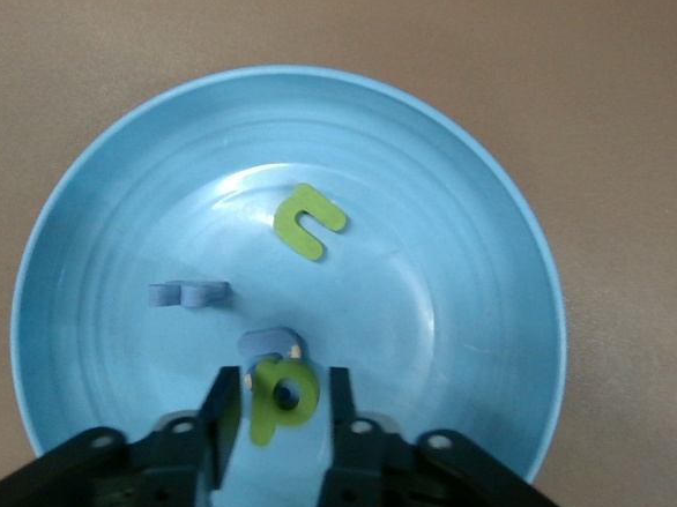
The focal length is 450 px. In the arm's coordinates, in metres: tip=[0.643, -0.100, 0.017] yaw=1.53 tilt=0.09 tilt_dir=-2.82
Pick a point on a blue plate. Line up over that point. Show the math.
Blue plate: pixel (431, 298)
Where the gripper would land: (282, 409)
Error right in the picture ~ 0.057 m
Error up in the picture ~ 0.038 m
Picture right, in the arm's axes = (cos(yaw), sin(yaw)) = (cos(1.53), sin(1.53)) = (0.041, 0.999)
Picture up, in the arm's axes = (-sin(yaw), cos(yaw)) = (-0.999, 0.041)
Move = error right * picture right + error up * picture up = 0.057 * (0.041, 0.999) + 0.038 * (-0.999, 0.041) = (-0.036, 0.059) m
New position = tip + move = (0.643, -0.100) + (-0.036, 0.059) = (0.607, -0.041) m
Length of the move = sqrt((-0.036)**2 + 0.059**2) = 0.069 m
Lined up already (within 0.02 m)? 0.069 >= 0.02, so no
